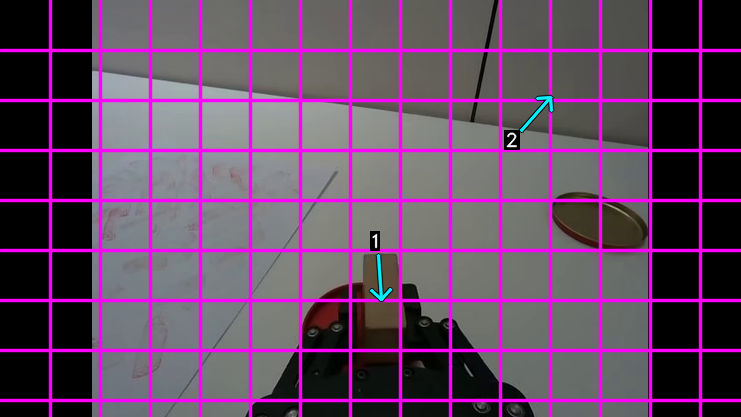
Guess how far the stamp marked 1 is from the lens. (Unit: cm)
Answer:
15
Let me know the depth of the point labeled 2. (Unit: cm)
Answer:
37
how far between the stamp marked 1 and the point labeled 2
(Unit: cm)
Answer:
34
